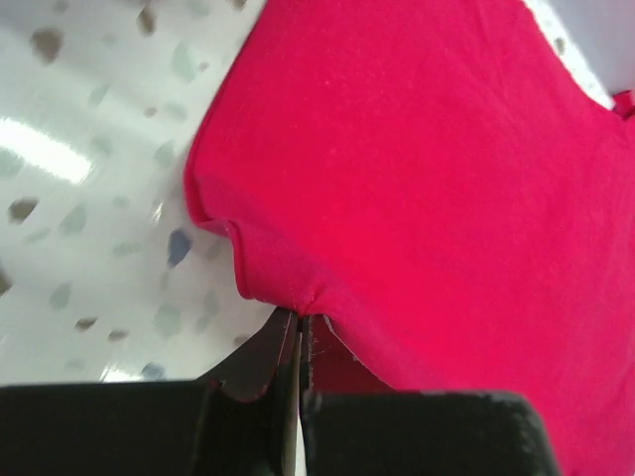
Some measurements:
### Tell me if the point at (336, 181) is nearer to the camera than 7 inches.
nope

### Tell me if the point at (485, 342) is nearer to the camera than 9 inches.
nope

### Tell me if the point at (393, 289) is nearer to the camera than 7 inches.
nope

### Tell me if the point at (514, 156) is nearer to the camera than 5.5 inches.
nope

